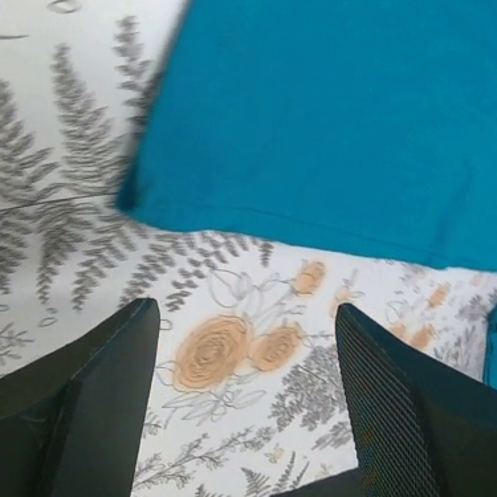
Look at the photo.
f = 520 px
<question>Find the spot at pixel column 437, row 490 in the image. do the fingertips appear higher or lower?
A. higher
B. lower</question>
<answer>A</answer>
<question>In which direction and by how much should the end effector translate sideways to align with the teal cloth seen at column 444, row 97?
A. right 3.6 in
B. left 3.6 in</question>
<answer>A</answer>
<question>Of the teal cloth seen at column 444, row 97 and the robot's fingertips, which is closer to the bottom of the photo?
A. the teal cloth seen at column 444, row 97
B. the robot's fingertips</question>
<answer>B</answer>
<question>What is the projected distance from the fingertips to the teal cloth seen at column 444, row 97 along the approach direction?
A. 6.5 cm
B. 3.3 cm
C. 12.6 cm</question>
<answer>C</answer>
